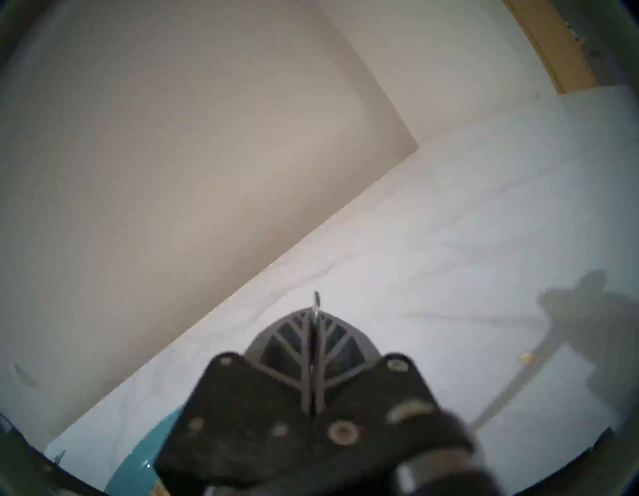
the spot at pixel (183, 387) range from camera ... 15.1 in
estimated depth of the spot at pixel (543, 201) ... 7.8 in
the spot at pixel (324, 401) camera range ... 2.5 in
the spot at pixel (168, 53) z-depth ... 28.4 in
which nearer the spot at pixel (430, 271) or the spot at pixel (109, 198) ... the spot at pixel (430, 271)
